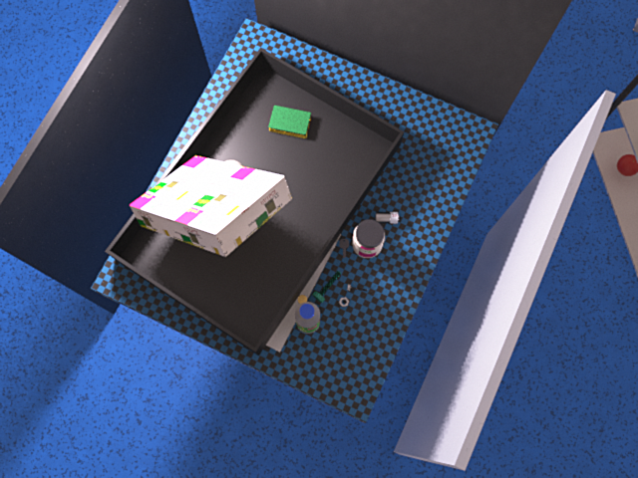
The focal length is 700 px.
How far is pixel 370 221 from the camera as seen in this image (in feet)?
5.01

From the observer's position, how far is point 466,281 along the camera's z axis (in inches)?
93.31

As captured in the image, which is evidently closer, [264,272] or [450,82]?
[264,272]

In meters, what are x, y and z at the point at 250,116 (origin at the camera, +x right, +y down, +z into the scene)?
(-0.165, -0.298, 1.697)

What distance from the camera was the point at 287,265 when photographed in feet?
5.24

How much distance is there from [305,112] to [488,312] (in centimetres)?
63.5

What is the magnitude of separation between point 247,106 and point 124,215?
0.59 m

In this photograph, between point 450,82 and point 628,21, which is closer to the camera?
point 450,82

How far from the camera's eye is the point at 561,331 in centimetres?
232.4

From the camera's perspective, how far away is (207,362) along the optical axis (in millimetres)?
2299

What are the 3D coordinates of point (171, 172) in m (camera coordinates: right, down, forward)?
(-0.335, -0.151, 1.598)

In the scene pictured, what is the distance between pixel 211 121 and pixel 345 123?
31.9cm

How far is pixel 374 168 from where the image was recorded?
165.9cm

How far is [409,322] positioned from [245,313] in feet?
1.20

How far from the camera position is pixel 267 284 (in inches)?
62.40

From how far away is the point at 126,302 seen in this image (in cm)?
157.8

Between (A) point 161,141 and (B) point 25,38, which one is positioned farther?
(B) point 25,38

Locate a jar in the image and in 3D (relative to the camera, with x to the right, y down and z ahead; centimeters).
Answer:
(368, 238), at (10.7, -0.1, 151.8)

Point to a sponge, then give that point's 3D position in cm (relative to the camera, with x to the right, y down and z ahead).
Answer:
(289, 121), at (-7.0, -27.8, 166.5)
